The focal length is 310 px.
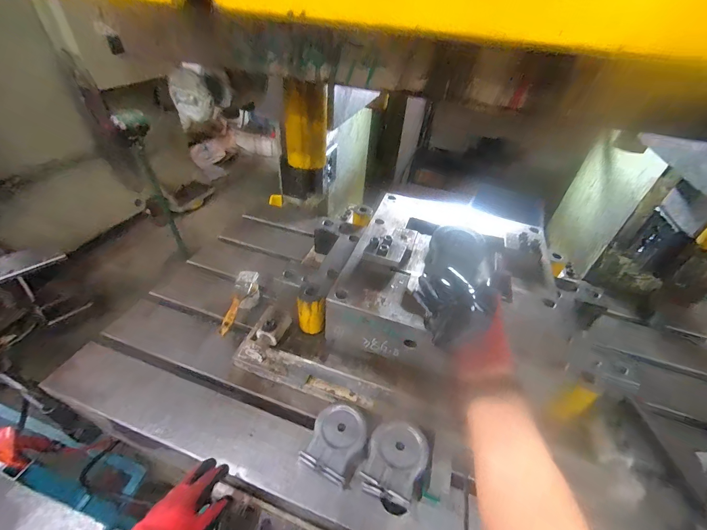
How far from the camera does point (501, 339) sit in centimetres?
53.8

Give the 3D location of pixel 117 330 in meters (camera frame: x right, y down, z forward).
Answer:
(-0.556, 0.154, 0.725)

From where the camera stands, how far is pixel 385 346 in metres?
0.540

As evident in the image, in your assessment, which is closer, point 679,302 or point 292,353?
point 292,353

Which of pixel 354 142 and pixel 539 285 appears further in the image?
pixel 354 142

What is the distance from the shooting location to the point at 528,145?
1501 mm

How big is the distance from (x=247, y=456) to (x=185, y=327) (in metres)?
0.334

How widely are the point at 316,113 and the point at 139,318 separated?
68.8 centimetres

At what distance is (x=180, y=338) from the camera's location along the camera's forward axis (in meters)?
0.716

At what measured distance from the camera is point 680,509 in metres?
0.546

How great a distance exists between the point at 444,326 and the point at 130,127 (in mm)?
2083

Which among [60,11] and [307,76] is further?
[60,11]

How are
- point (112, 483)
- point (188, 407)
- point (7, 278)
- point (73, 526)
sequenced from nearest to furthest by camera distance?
1. point (188, 407)
2. point (73, 526)
3. point (112, 483)
4. point (7, 278)

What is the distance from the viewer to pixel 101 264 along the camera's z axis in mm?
2154

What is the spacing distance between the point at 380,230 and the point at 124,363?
62.0cm

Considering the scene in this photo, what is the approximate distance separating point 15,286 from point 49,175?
0.639m

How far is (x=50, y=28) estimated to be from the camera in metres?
1.650

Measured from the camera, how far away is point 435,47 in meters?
0.227

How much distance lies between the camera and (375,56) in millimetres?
243

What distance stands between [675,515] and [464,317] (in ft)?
1.924

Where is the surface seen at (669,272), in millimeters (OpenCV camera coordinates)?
(475, 11, 462)

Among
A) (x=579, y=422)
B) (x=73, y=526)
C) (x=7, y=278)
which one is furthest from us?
(x=7, y=278)

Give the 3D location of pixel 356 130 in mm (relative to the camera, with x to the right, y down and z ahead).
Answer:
(12, -537, 1230)
